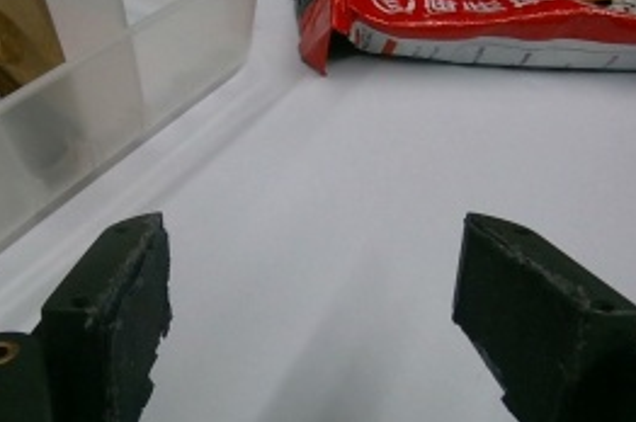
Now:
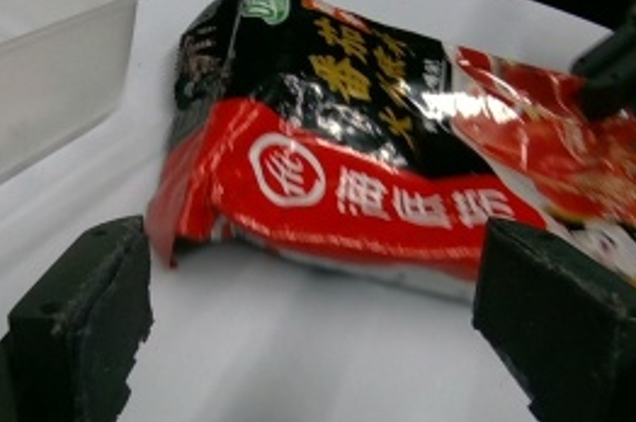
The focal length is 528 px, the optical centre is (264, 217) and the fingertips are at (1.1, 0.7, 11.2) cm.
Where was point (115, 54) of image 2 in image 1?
[243, 13]
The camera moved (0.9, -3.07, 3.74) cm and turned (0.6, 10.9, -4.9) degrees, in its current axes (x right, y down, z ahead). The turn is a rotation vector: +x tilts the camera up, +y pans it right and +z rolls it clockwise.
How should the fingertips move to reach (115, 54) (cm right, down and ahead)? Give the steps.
Same point in image 1: (243, 13)
Lens distortion: small
With the camera's turn undone = (243, 13) rotated by (-0.6, -10.9, 4.9) degrees = (159, 9)
Shift in y = 9 − 54 = -45 px
Pixels from centre = 9 − 217 = -208 px
Depth = (focal length × move down − pixels from centre × move ahead) / shift = (528 × (-3.07) − (-208) × 3.74) / (-45) = (-1620.96 − (-777.92)) / (-45) = -843.04 / (-45) = 18.7 cm
Right of the camera = (x − centre x) × depth / focal length = (115 − 264) × 18.7 / 528 = -5.3 cm
Down from the camera = (y − centre y) × depth / focal length = (54 − 217) × 18.7 / 528 = -5.8 cm
Offset = (right, down, depth) − fingertips = (-5.3, -5.8, 18.7) − (1.1, 0.7, 11.2) = (-6.4, -6.5, 7.5) cm
Between the fingers? no
